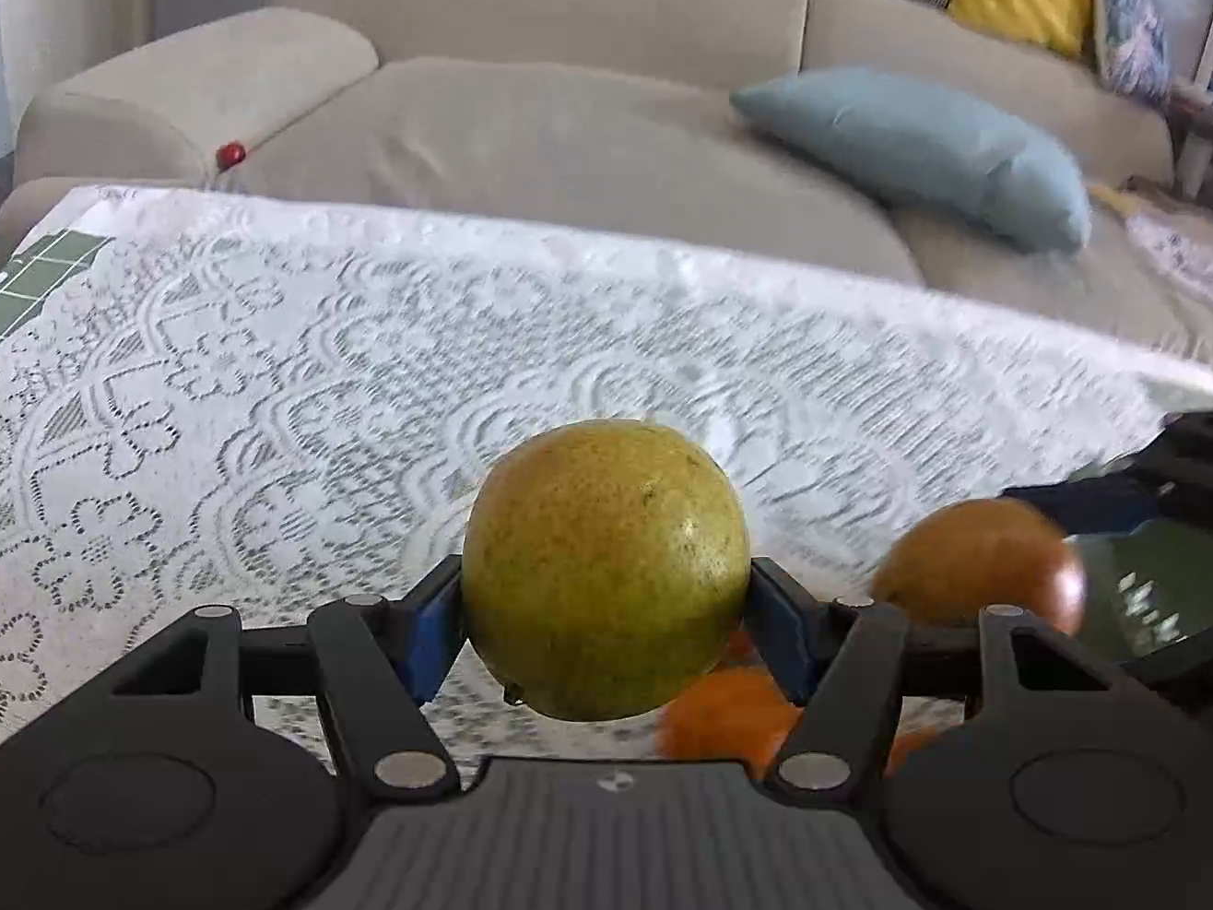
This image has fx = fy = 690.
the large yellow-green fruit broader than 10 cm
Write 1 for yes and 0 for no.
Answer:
0
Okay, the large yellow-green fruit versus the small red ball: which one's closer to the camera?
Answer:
the large yellow-green fruit
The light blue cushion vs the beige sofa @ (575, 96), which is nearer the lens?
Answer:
the light blue cushion
